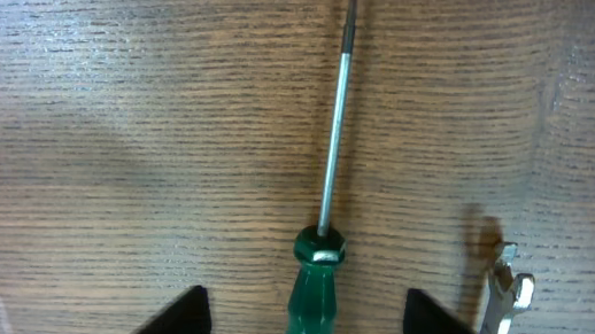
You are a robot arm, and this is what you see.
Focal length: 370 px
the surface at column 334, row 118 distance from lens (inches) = 4.1
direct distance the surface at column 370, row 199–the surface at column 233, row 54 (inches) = 2.3
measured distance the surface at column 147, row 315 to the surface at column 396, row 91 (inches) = 4.7
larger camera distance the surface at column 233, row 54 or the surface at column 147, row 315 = surface at column 147, row 315
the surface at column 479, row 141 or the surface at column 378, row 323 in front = surface at column 479, row 141
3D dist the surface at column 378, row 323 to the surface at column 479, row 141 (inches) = 2.8
